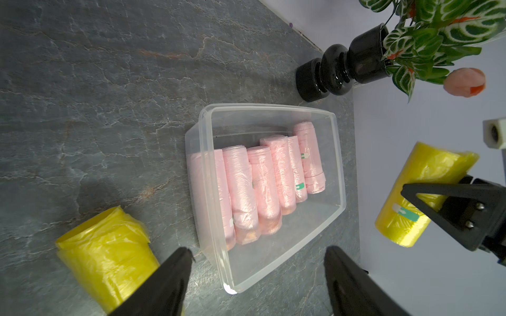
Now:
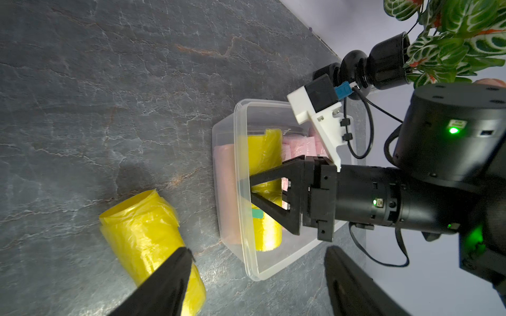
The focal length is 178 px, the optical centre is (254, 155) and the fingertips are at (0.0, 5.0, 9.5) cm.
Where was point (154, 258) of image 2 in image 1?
[119, 280]
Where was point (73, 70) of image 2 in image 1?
[18, 84]
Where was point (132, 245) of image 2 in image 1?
[92, 269]
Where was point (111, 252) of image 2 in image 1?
[73, 277]
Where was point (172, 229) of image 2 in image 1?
[140, 247]
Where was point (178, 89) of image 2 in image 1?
[144, 97]
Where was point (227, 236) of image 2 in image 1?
[204, 247]
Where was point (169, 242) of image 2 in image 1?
[136, 261]
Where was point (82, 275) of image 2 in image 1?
[43, 304]
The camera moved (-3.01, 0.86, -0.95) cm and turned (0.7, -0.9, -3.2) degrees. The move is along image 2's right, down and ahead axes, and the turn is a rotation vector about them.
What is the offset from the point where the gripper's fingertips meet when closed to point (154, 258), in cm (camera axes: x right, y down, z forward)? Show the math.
In image 1: (119, 280)
Lens distortion: small
Without the rotation = (119, 280) rotated by (-0.7, 0.9, 3.2) degrees = (115, 274)
Disparity in x = 115 - 154 = -39 px
Pixels from centre = 115 - 254 = -139 px
Depth = (focal length × move right - pixels from centre × move ahead) / disparity = (178 × (-3.01) - (-139) × (-0.95)) / (-39) = (-535.78 - 132.05) / (-39) = -667.83 / (-39) = 17.1 cm
Right of the camera ≈ -9.6 cm
Down from the camera ≈ 9.3 cm
Offset = (right, down, depth) - fingertips = (-9.6, 9.3, 17.1) - (0.0, 5.0, 9.5) = (-9.6, 4.3, 7.6) cm
Between the fingers? no
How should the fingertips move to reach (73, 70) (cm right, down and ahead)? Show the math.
In image 1: (18, 84)
Lens distortion: small
Without the rotation = (18, 84) rotated by (-0.7, 0.9, 3.2) degrees = (31, 75)
Disparity in x = 31 - 73 = -42 px
Pixels from centre = 31 - 254 = -223 px
Depth = (focal length × move right - pixels from centre × move ahead) / disparity = (178 × (-3.01) - (-223) × (-0.95)) / (-42) = (-535.78 - 211.85) / (-42) = -747.63 / (-42) = 17.8 cm
Right of the camera ≈ -18.2 cm
Down from the camera ≈ -8.0 cm
Offset = (right, down, depth) - fingertips = (-18.2, -8.0, 17.8) - (0.0, 5.0, 9.5) = (-18.2, -13.0, 8.3) cm
Between the fingers? no
